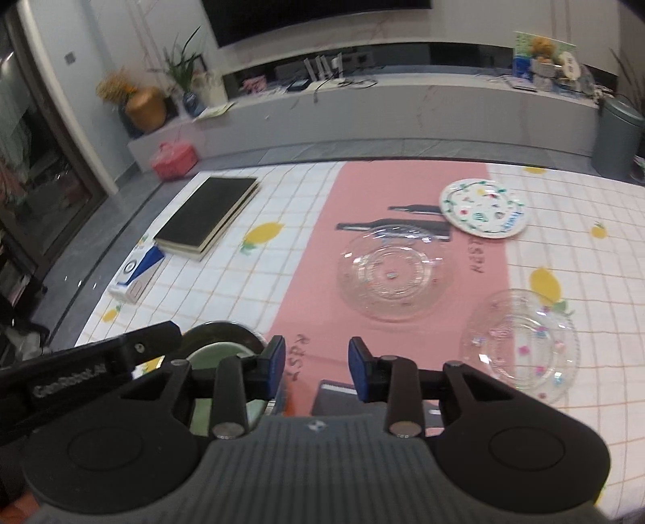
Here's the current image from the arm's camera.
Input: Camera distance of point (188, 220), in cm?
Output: Depth: 54.5 cm.
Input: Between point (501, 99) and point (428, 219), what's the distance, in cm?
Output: Approximately 119.6 cm.
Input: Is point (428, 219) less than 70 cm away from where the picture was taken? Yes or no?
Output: Yes.
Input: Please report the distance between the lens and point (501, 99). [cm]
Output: About 106.6 cm from the camera.
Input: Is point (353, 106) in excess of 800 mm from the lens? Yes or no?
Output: Yes.
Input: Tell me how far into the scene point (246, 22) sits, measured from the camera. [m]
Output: It's about 1.197 m away.
